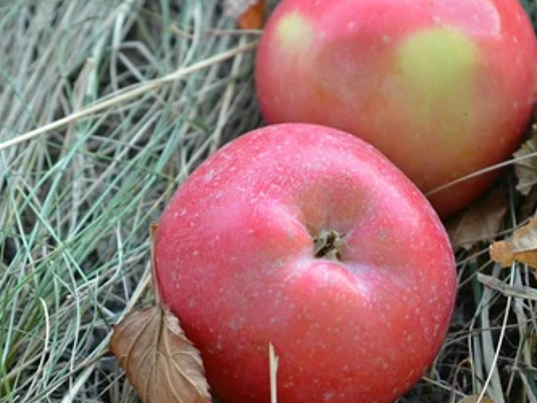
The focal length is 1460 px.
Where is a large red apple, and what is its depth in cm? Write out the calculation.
Pixel: (307, 273)
Opposite edges: (210, 157), (407, 389)
Size in the image = sqrt((407 - 210)^2 + (389 - 157)^2) = 304 px
Physical size: about 7.2 cm
Distance = focal length * physical size / size in the image = 1460 * 7.2 / 304 = 34.6 cm
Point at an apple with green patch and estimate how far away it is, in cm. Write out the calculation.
Pixel: (407, 70)
Opposite edges: (265, 28), (532, 108)
Size in the image = sqrt((532 - 265)^2 + (108 - 28)^2) = 279 px
Physical size: about 7.3 cm
Distance = focal length * physical size / size in the image = 1460 * 7.3 / 279 = 38.2 cm
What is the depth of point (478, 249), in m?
0.40
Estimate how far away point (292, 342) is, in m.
0.34
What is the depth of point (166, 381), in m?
0.34
